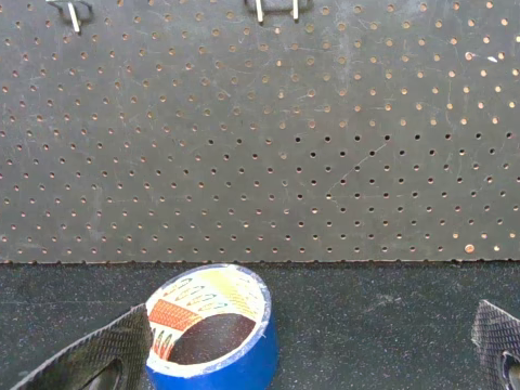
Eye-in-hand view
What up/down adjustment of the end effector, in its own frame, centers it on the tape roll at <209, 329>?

It's 14.5 cm down.

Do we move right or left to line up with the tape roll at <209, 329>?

Left, as far as I can tell.

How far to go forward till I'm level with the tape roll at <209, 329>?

11.7 cm ahead.

